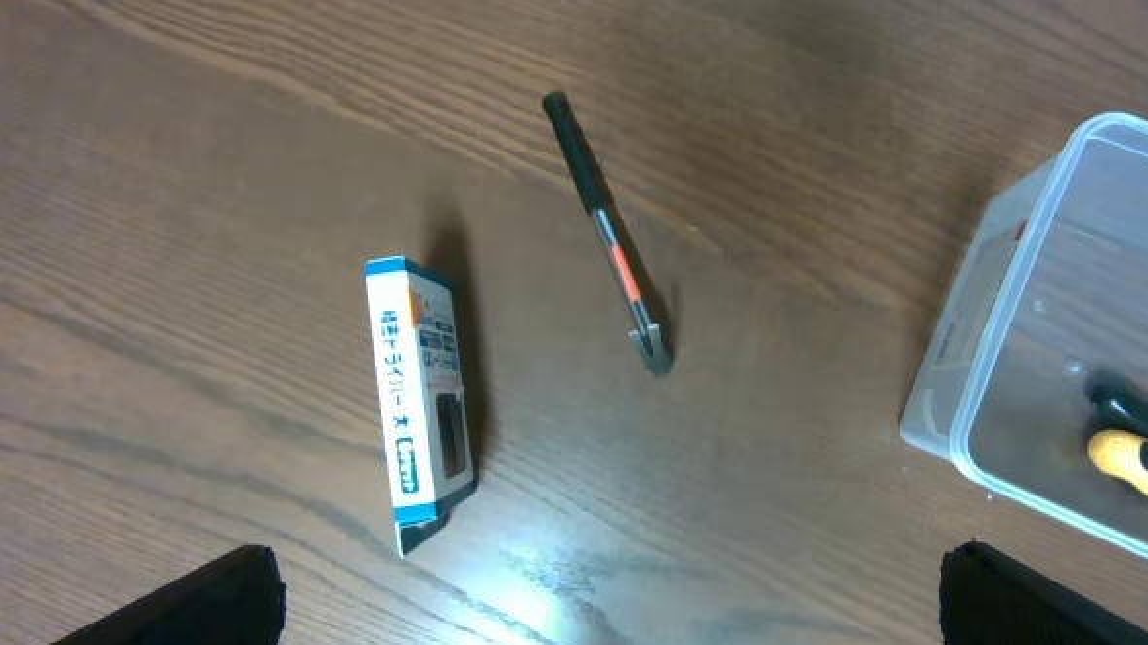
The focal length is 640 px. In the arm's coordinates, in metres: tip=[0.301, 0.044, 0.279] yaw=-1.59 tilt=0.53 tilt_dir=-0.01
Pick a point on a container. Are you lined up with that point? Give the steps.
Container: at (1100, 290)
Going straight down, the gripper lands at: (628, 443)
Offset right in the picture ≈ 0.286 m
Offset up in the picture ≈ 0.096 m
Picture right, in the arm's axes = (cos(yaw), sin(yaw)) = (cos(-1.59), sin(-1.59)) = (-0.019, -1.000)
Picture up, in the arm's axes = (-sin(yaw), cos(yaw)) = (1.000, -0.019)
Move = offset right × picture right + offset up × picture up = 0.286 × (-0.019, -1.000) + 0.096 × (1.000, -0.019) = (0.091, -0.288) m
New position = tip + move = (0.301, 0.044) + (0.091, -0.288) = (0.392, -0.244) m
Distance to move = √(0.091² + (-0.288)²) = 0.302 m
Lined up (within 0.02 m)? 0.302 ≥ 0.02, so no
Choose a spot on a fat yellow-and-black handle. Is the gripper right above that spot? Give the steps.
Fat yellow-and-black handle: at (1129, 458)
Going straight down, the gripper lands at: (628, 443)
Offset right in the picture ≈ 0.277 m
Offset up in the picture ≈ -0.004 m
Picture right, in the arm's axes = (cos(yaw), sin(yaw)) = (cos(-1.59), sin(-1.59)) = (-0.019, -1.000)
Picture up, in the arm's axes = (-sin(yaw), cos(yaw)) = (1.000, -0.019)
Move = offset right × picture right + offset up × picture up = 0.277 × (-0.019, -1.000) + (-0.004) × (1.000, -0.019) = (-0.009, -0.277) m
New position = tip + move = (0.301, 0.044) + (-0.009, -0.277) = (0.292, -0.233) m
Distance to move = √((-0.009)² + (-0.277)²) = 0.277 m
Lined up (within 0.02 m)? 0.277 ≥ 0.02, so no
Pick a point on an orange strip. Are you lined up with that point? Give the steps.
Orange strip: at (617, 253)
Going straight down, the gripper lands at: (628, 443)
Offset right in the picture ≈ -0.008 m
Offset up in the picture ≈ 0.113 m
Picture right, in the arm's axes = (cos(yaw), sin(yaw)) = (cos(-1.59), sin(-1.59)) = (-0.019, -1.000)
Picture up, in the arm's axes = (-sin(yaw), cos(yaw)) = (1.000, -0.019)
Move = offset right × picture right + offset up × picture up = -0.008 × (-0.019, -1.000) + 0.113 × (1.000, -0.019) = (0.113, 0.006) m
New position = tip + move = (0.301, 0.044) + (0.113, 0.006) = (0.414, 0.050) m
Distance to move = √(0.113² + 0.006²) = 0.113 m
Lined up (within 0.02 m)? 0.113 ≥ 0.02, so no
